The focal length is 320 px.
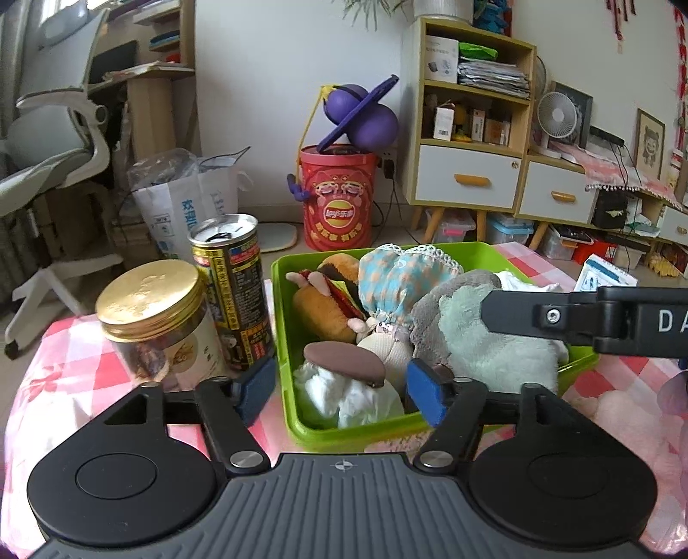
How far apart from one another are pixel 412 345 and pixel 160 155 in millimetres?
990

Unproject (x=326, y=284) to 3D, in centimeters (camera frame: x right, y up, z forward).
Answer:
(-1.4, 0.5, 26.0)

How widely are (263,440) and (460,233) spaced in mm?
1060

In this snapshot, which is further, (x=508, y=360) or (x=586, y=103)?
(x=586, y=103)

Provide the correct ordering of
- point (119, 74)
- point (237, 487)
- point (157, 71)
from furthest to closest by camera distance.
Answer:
point (157, 71), point (119, 74), point (237, 487)

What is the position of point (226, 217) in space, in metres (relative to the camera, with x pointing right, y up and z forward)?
(-0.093, 0.058, 0.240)

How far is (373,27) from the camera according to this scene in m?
0.86

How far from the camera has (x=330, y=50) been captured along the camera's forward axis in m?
0.93

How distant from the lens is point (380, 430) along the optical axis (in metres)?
0.16

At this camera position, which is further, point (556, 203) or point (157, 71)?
point (556, 203)

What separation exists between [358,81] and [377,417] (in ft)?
3.87

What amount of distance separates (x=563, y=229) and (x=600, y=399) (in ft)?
3.80

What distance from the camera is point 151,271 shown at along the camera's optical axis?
0.707 ft

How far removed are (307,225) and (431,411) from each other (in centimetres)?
106.6

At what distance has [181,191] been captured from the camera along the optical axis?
0.85 meters

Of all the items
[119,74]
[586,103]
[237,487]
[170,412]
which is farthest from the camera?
[586,103]

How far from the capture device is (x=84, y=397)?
0.23 m

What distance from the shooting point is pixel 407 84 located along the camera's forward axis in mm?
895

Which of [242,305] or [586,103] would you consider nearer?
[242,305]

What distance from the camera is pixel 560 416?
7.3 centimetres

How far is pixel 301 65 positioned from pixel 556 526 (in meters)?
1.28

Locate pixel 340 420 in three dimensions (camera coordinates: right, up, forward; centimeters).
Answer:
(-0.1, -7.3, 17.0)

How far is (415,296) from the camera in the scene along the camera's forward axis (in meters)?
0.23
